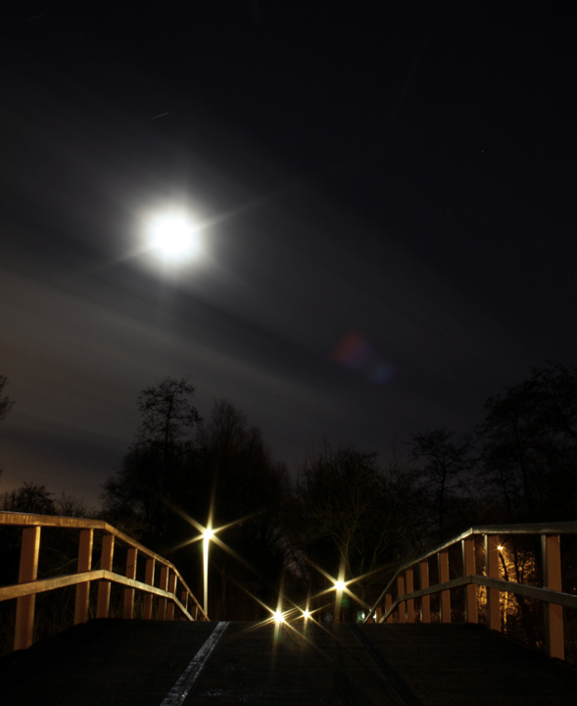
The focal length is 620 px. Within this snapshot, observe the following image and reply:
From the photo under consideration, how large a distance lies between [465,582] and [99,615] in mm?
3789

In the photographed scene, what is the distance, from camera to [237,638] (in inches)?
210

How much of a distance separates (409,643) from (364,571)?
23.5 m

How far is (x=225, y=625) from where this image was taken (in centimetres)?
619

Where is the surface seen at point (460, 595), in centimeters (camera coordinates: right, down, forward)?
(722, 1016, 2597)

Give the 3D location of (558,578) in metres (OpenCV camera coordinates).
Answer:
(1.87, 1.55, 4.28)

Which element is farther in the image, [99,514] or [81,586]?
[99,514]

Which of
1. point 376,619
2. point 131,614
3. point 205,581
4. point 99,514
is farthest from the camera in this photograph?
point 99,514

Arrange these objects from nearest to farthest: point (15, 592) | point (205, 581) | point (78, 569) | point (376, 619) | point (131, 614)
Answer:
point (15, 592)
point (78, 569)
point (131, 614)
point (376, 619)
point (205, 581)

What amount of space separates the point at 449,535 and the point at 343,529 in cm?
539

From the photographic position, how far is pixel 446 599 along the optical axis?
7461 mm

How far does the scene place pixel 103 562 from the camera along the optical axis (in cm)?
599

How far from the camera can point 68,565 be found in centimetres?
2167

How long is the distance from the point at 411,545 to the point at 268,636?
970 inches

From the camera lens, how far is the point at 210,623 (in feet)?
20.7

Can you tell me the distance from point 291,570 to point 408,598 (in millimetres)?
31529

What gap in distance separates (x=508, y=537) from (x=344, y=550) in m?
7.13

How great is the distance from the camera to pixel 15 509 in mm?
26062

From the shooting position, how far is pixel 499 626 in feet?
18.6

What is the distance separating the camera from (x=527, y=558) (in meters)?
24.8

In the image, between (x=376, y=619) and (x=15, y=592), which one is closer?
(x=15, y=592)

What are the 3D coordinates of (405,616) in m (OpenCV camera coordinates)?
(2.06, 4.64, 10.94)

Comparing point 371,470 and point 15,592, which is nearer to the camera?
point 15,592
